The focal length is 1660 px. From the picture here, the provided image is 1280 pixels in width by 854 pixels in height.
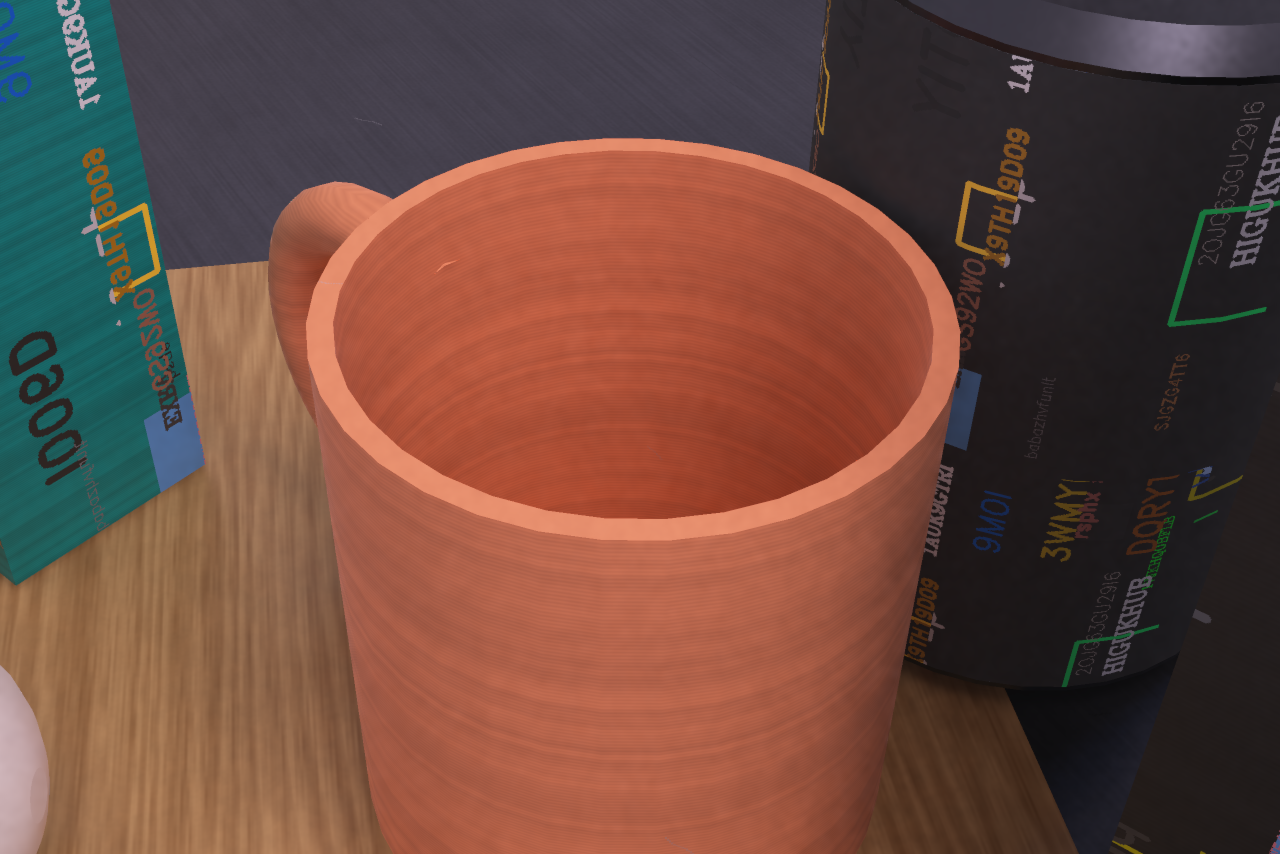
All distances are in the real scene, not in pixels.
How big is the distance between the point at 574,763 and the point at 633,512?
7.6 centimetres

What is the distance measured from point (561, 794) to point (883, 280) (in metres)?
0.073

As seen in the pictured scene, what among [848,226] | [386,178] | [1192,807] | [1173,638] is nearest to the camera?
[1192,807]

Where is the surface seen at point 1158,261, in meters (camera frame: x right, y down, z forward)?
(0.061, -0.019, 0.194)

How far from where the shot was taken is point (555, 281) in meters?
0.226

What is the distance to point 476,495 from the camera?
6.51 inches

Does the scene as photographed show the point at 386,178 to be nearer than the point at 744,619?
No

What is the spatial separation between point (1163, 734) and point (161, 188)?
0.843ft

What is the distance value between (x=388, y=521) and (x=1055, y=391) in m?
0.087

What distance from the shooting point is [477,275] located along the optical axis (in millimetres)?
219

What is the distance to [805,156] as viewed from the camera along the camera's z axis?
363 mm

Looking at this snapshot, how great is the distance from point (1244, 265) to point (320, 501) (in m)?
0.153

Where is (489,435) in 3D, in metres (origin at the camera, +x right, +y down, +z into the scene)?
(-0.022, 0.001, 0.238)

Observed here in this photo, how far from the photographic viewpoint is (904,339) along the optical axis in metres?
0.201

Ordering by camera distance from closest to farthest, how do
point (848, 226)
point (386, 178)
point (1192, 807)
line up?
point (1192, 807) < point (848, 226) < point (386, 178)

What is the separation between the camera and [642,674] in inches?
6.87

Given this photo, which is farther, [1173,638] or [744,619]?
[1173,638]

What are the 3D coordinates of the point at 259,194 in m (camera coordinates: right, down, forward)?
(-0.080, -0.049, 0.347)

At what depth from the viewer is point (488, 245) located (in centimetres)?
21.7

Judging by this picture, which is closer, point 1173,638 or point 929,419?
point 929,419

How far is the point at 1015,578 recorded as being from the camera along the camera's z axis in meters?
0.230

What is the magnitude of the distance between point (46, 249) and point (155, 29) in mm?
181

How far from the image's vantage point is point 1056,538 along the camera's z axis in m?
0.224
